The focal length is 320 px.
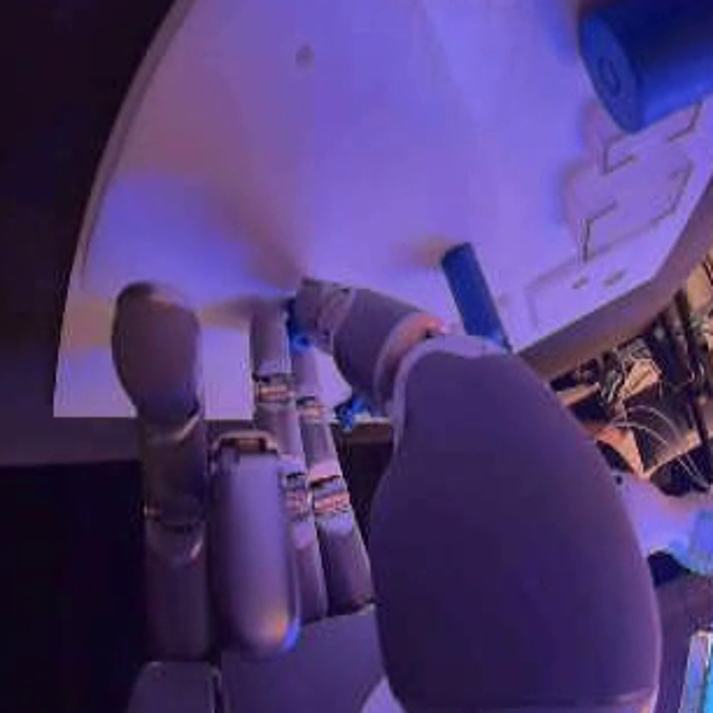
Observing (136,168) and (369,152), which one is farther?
(369,152)

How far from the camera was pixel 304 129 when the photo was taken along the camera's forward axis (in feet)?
0.273

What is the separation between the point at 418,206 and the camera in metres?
0.122

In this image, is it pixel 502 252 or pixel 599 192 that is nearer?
pixel 599 192

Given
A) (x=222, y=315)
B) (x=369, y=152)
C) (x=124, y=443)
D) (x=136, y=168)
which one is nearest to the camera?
(x=136, y=168)

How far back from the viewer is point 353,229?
0.401 feet

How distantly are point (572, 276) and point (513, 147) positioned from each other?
0.431 ft

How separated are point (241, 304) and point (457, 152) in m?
0.098

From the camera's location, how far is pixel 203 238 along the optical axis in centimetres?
9.9

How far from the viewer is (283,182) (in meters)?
0.095

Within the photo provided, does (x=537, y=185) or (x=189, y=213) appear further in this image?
(x=537, y=185)

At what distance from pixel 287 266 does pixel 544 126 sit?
0.111m

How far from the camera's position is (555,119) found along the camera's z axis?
0.097 metres

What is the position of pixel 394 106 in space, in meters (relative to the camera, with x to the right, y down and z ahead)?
(0.010, -0.061, 0.085)

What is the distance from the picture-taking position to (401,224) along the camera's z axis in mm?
128

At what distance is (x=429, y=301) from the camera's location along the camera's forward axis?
0.186m

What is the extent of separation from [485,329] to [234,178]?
0.329ft

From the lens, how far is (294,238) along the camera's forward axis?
11.5cm

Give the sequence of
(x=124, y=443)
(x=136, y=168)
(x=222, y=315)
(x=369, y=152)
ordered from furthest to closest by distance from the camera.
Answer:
(x=124, y=443) > (x=222, y=315) > (x=369, y=152) > (x=136, y=168)

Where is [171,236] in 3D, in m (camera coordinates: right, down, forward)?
(-0.060, -0.033, 0.092)

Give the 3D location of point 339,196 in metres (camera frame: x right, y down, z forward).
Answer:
(-0.006, -0.045, 0.107)

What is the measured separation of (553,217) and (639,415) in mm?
1630

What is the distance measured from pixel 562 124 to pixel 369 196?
82 millimetres
